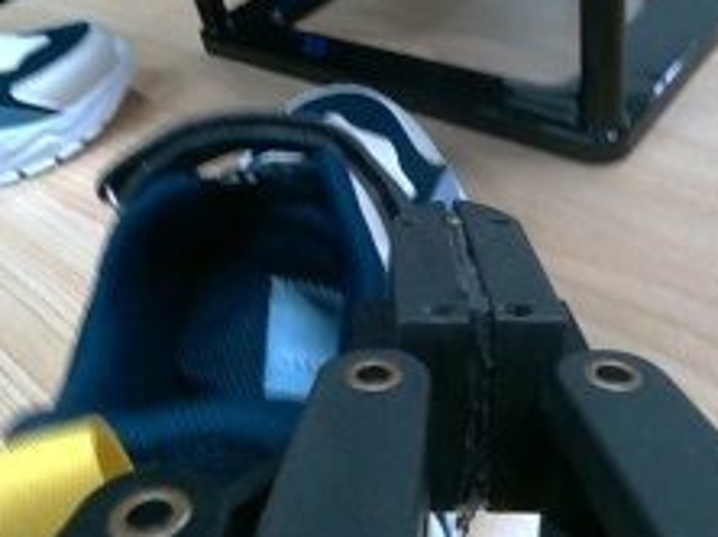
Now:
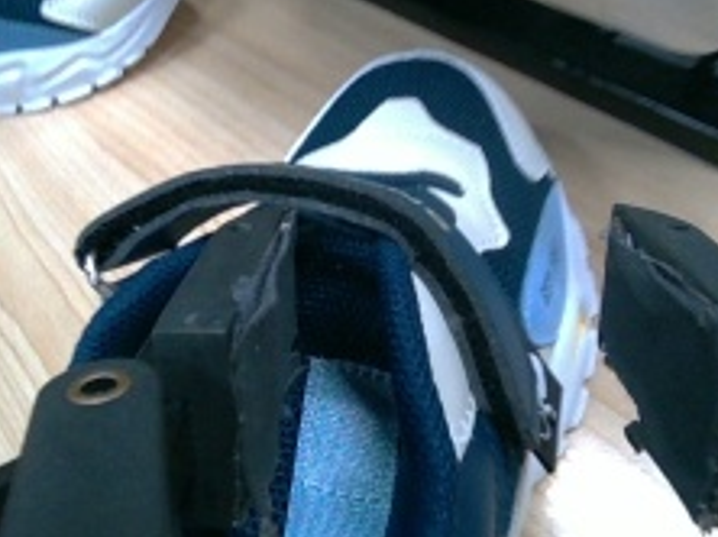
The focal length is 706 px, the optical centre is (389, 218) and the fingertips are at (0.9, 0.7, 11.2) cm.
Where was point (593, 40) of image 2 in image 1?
[474, 83]
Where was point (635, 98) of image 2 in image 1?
[508, 118]
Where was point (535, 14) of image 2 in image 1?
[428, 69]
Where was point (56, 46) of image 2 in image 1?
[24, 125]
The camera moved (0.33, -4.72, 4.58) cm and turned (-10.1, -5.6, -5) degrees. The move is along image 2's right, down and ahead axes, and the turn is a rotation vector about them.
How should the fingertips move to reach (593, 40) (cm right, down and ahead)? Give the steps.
Match in image 1: (474, 83)
Lens distortion: small
Without the rotation = (474, 83) rotated by (10.1, 5.6, 5) degrees = (569, -44)
Parallax in y = -44 - 40 = -84 px
Pixels from centre = -44 - 218 = -262 px
Depth = (focal length * move down - pixels from centre * move ahead) / parallax = (706 * (-4.72) - (-262) * 4.58) / (-84) = (-3332.32 - (-1199.96)) / (-84) = -2132.36 / (-84) = 25.4 cm
Right of the camera = (x - centre x) * depth / focal length = (593 - 389) * 25.4 / 706 = 7.3 cm
Down from the camera = (y - centre y) * depth / focal length = (40 - 218) * 25.4 / 706 = -6.4 cm
Offset = (right, down, depth) - fingertips = (7.3, -6.4, 25.4) - (0.9, 0.7, 11.2) = (6.4, -7.1, 14.2) cm
Is that point where the fingertips would close? no
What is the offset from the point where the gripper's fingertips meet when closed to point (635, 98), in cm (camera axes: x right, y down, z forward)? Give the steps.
Match in image 1: (508, 118)
Lens distortion: small
Without the rotation = (508, 118) rotated by (10.1, 5.6, 5) degrees = (602, -3)
Parallax in y = -3 - 98 = -101 px
Pixels from centre = -3 - 218 = -221 px
Depth = (focal length * move down - pixels from centre * move ahead) / parallax = (706 * (-4.72) - (-221) * 4.58) / (-101) = (-3332.32 - (-1012.18)) / (-101) = -2320.14 / (-101) = 23.0 cm
Right of the camera = (x - centre x) * depth / focal length = (635 - 389) * 23.0 / 706 = 8.0 cm
Down from the camera = (y - centre y) * depth / focal length = (98 - 218) * 23.0 / 706 = -3.9 cm
Offset = (right, down, depth) - fingertips = (8.0, -3.9, 23.0) - (0.9, 0.7, 11.2) = (7.1, -4.6, 11.8) cm
Is that point where the fingertips would close? no
